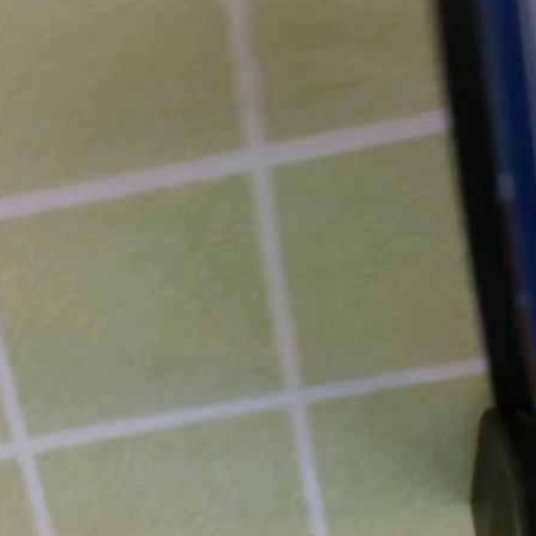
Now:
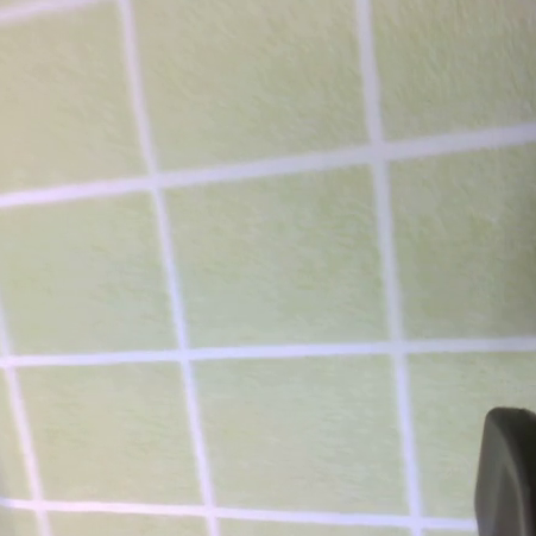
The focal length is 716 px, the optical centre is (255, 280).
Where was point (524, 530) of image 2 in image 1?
on the gripper
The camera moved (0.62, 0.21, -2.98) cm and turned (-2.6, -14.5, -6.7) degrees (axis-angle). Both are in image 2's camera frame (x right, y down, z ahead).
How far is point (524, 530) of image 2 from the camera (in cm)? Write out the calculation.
Same point in image 1: it moves with the camera, so can't triangulate
Estimated depth ≈ 7.9 cm
